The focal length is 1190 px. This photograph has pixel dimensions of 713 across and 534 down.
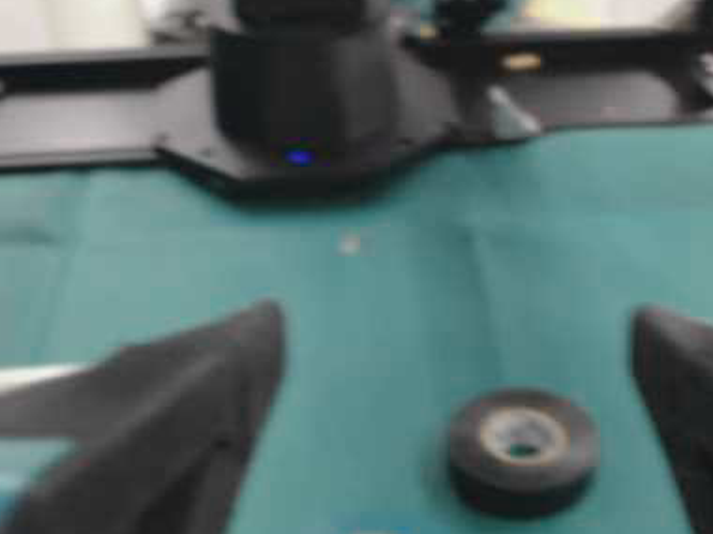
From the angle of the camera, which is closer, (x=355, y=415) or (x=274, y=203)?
(x=355, y=415)

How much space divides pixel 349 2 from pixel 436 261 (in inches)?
6.59

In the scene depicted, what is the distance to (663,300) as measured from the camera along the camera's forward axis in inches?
26.14

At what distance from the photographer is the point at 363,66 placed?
75.5cm

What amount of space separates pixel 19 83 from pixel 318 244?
1.095 feet

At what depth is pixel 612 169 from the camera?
2.624 feet

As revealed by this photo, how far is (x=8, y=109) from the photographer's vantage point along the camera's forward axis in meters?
0.897

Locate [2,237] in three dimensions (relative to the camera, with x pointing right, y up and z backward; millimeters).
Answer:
(-217, 18, -750)

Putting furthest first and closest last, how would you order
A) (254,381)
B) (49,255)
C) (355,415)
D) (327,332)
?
(49,255)
(327,332)
(355,415)
(254,381)

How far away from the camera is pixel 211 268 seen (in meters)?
0.712

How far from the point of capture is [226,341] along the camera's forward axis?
14.7 cm

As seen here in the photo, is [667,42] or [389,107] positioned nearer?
[389,107]

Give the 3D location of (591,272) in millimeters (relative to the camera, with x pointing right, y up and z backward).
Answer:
(138, -3, -693)

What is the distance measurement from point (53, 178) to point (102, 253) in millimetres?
111

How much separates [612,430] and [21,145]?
18.83 inches

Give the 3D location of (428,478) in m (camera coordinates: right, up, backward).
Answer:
(0.033, -0.098, -0.549)

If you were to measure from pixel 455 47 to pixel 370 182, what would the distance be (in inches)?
7.94

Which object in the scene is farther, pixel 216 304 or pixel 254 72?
pixel 254 72

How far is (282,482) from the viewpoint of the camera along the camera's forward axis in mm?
551

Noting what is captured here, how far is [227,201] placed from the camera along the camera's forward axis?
0.779m

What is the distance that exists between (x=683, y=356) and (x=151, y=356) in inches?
2.58

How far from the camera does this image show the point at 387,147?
780 mm

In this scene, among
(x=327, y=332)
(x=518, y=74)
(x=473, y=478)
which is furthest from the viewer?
(x=518, y=74)
